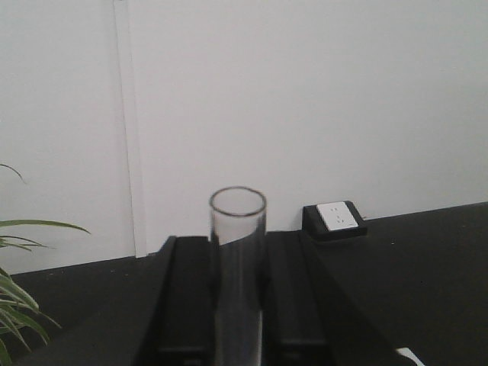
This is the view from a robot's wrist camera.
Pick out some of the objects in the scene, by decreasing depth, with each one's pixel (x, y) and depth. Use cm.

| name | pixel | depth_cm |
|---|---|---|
| white object | [335, 216] | 99.3 |
| white object | [406, 352] | 58.1 |

